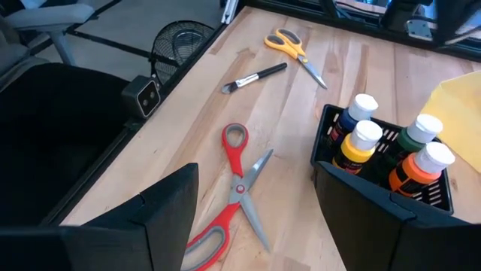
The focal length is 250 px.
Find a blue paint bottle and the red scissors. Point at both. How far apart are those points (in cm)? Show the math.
Blue paint bottle: pixel (363, 106), depth ≈ 27.7 cm
Red scissors: pixel (243, 181), depth ≈ 31.4 cm
Offset across the image ≈ 16.4 cm
Depth offset = 31.4 - 27.7 = 3.7 cm
Total distance = √(offset across the image² + depth offset²) = √(16.4² + 3.7²) = 16.8 cm
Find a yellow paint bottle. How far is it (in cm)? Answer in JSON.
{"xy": [358, 146], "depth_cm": 25.8}
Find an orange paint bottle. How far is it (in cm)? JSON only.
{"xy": [416, 172], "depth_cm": 25.5}
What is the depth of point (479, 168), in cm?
35.1
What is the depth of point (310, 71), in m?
0.468
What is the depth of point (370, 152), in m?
0.262
